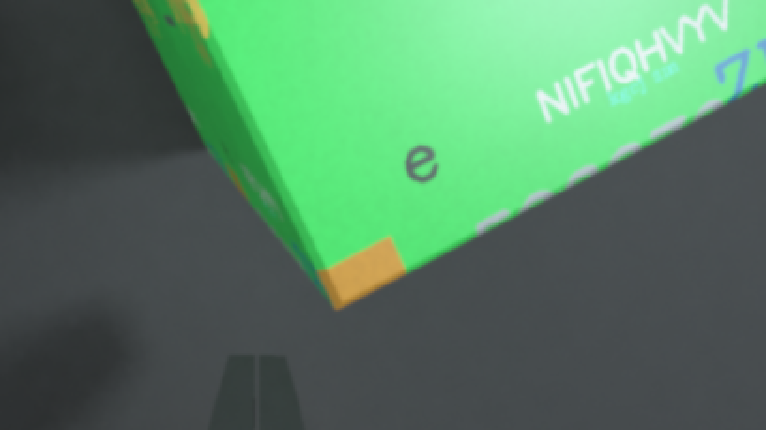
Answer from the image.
**What is the separation between the fingertips and the box at (462,17) in cm?**
approx. 8 cm

**How far past the fingertips, in the pointing direction, is pixel (674,151) in cm?**
approx. 6 cm

**For alignment with pixel (674,151), is a left correction of the hand required? Write 1 for yes and 0 for no.**
0

